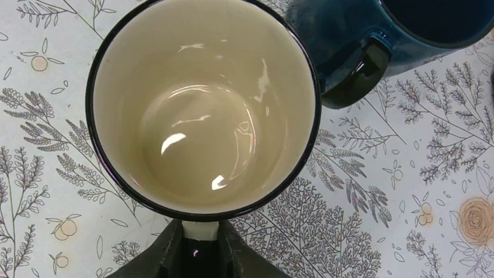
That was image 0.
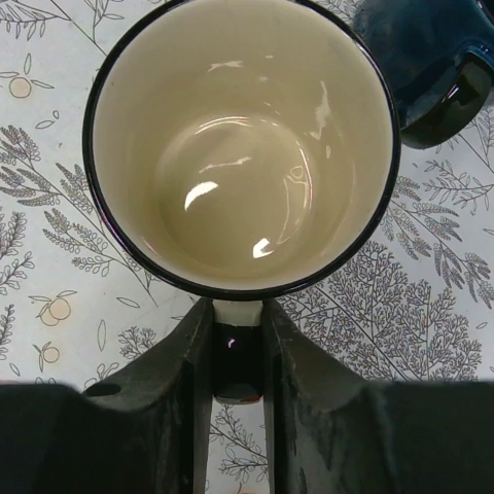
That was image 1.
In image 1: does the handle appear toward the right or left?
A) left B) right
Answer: B)
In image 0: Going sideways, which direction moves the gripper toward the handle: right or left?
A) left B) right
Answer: B)
